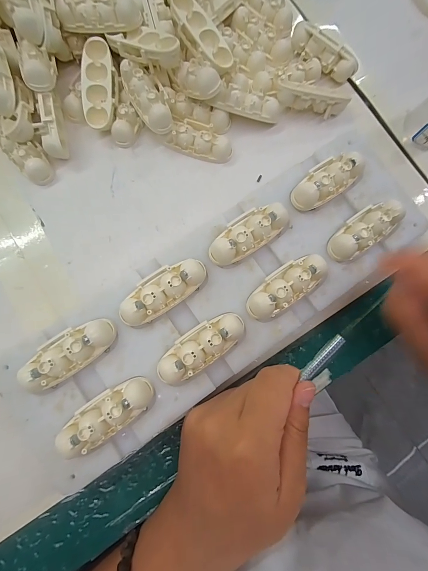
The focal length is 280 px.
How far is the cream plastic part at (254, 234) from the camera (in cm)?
19.7
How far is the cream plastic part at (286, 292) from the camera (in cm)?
19.3
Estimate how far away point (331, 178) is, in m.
0.20
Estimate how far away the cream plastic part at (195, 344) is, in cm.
18.4
